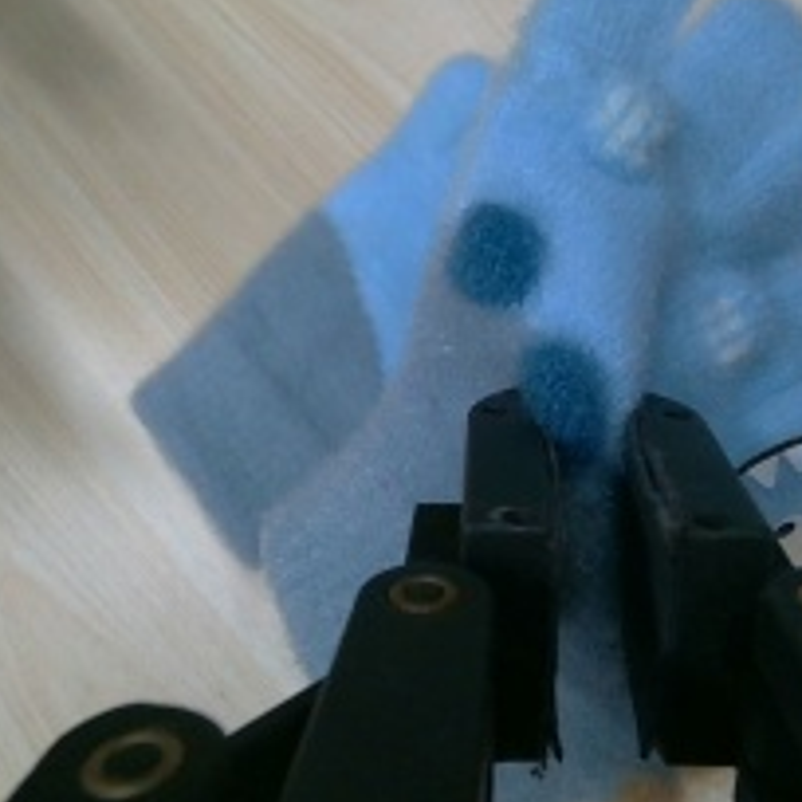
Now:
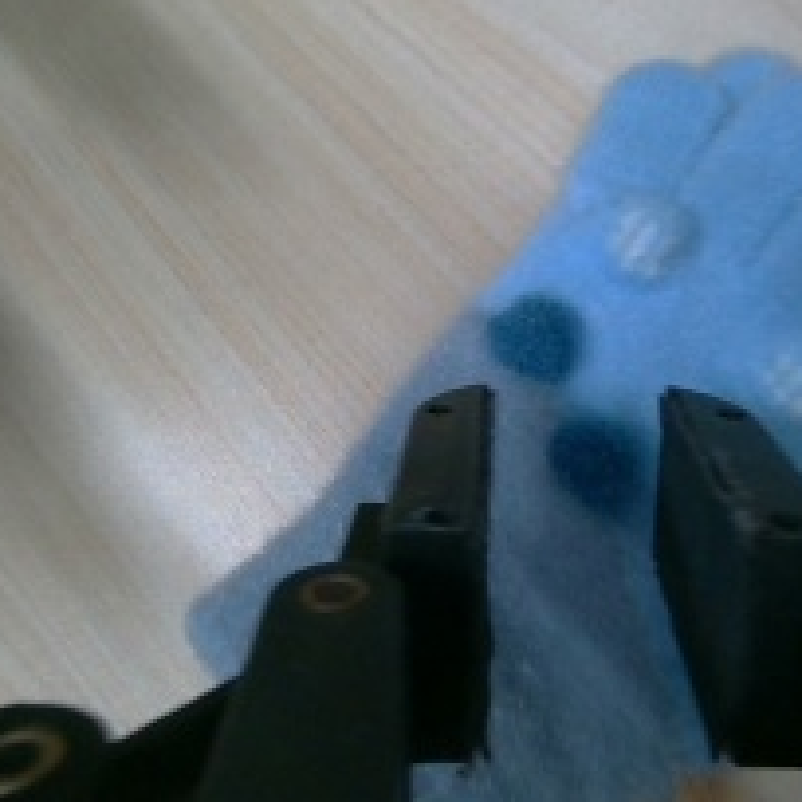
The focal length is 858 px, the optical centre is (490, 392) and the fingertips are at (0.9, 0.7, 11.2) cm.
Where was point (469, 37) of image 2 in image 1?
[294, 39]
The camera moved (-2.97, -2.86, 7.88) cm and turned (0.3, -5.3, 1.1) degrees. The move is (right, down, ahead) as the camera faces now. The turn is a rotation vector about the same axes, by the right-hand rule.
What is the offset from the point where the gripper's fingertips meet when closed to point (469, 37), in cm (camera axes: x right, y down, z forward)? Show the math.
In image 1: (294, 39)
Lens distortion: small
Without the rotation = (294, 39) rotated by (-0.3, 5.3, -1.1) degrees = (370, 53)
Shift in x = 370 - 469 = -99 px
Pixels from centre = 370 - 490 = -120 px
Depth = (focal length * move right - pixels from centre * move ahead) / shift = (858 * (-2.97) - (-120) * 7.88) / (-99) = (-2548.26 - (-945.6)) / (-99) = -1602.66 / (-99) = 16.2 cm
Right of the camera = (x - centre x) * depth / focal length = (469 - 490) * 16.2 / 858 = -0.4 cm
Down from the camera = (y - centre y) * depth / focal length = (37 - 392) * 16.2 / 858 = -6.7 cm
Offset = (right, down, depth) - fingertips = (-0.4, -6.7, 16.2) - (0.9, 0.7, 11.2) = (-1.3, -7.4, 5.0) cm
Between the fingers? no
